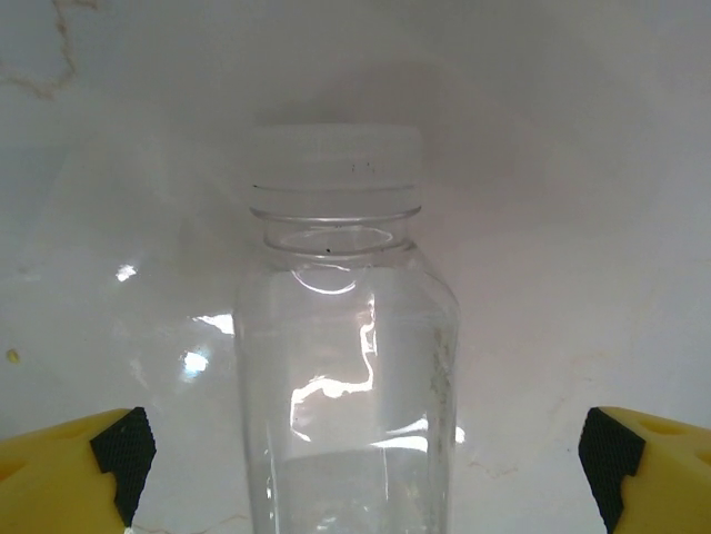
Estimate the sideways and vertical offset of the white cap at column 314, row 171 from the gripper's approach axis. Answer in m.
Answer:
left by 0.015 / up by 0.039
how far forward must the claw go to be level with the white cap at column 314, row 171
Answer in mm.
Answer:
67
